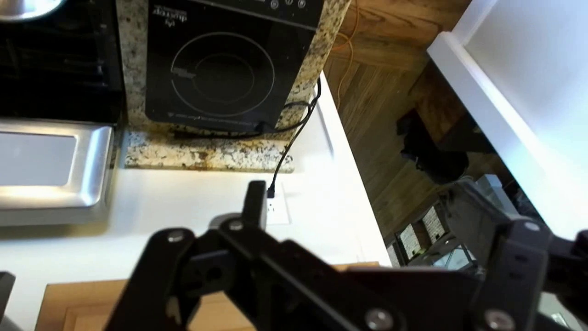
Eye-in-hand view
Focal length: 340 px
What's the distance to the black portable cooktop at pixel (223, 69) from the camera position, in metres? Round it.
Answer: 0.67 m
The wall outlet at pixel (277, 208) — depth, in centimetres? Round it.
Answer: 84 cm
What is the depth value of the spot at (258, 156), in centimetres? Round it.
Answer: 91 cm
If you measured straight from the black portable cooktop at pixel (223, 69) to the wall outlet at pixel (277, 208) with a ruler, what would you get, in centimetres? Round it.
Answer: 36 cm
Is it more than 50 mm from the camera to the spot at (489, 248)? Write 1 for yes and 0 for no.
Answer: 1
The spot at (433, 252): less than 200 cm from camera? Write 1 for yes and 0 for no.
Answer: 0
